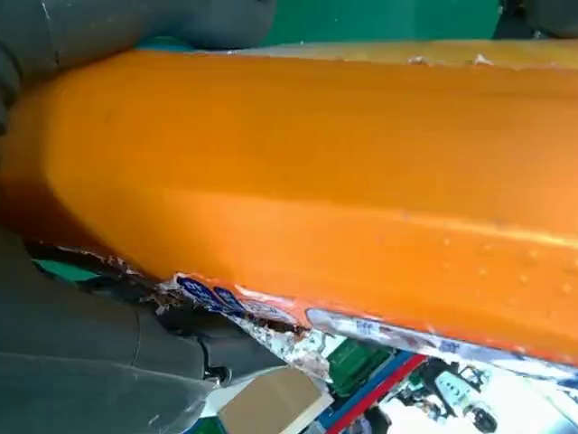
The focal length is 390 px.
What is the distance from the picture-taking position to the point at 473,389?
4026mm

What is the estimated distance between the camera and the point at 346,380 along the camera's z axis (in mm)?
2214

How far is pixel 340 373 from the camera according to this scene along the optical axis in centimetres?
222.7

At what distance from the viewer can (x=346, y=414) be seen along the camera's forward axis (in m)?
2.09

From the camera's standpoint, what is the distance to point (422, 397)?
13.079 feet
